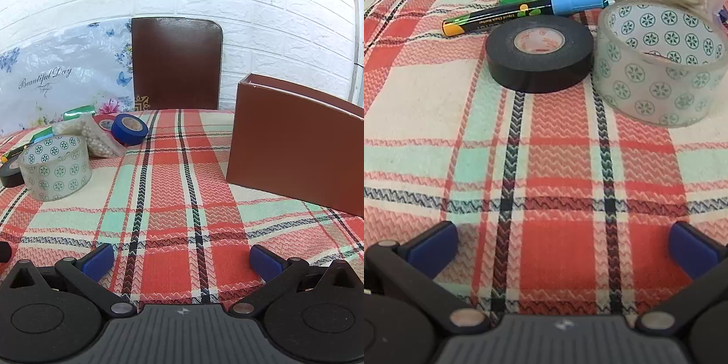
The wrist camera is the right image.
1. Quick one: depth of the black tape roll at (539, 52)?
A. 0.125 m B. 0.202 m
B
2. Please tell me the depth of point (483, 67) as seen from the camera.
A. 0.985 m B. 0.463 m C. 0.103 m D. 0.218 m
D
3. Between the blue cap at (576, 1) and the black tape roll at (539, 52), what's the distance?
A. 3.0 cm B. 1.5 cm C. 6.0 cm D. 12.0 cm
C
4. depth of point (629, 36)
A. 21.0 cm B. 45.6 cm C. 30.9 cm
A
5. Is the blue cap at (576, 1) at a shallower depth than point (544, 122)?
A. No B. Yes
A
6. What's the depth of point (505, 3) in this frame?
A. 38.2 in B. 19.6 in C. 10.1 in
C
